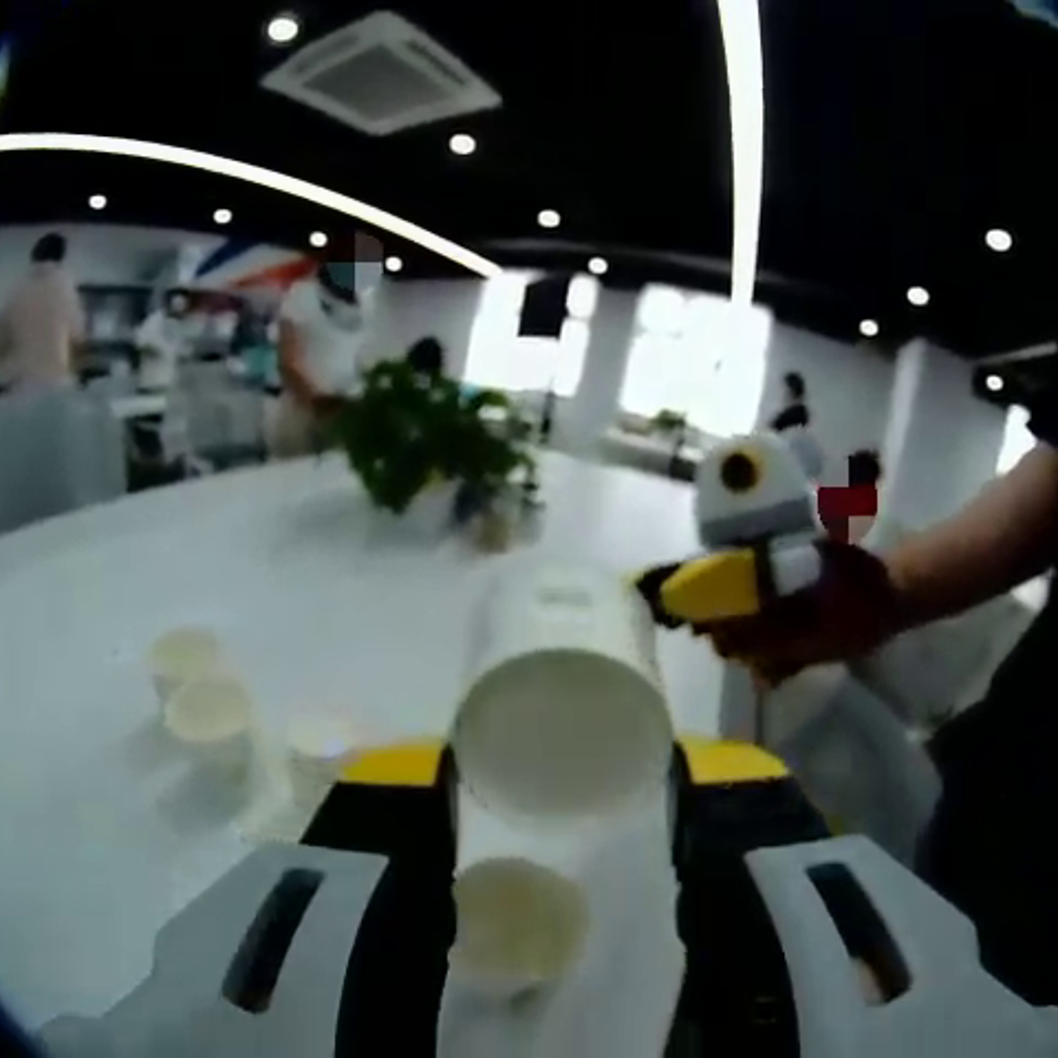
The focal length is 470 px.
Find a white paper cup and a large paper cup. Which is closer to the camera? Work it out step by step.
White paper cup: at (519, 913), depth ≈ 17.4 cm
Large paper cup: at (563, 732), depth ≈ 10.3 cm
Compare the depths: 10.3 < 17.4
Answer: large paper cup
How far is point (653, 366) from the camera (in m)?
5.093
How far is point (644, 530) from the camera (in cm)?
115.8
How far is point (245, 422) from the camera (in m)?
2.242
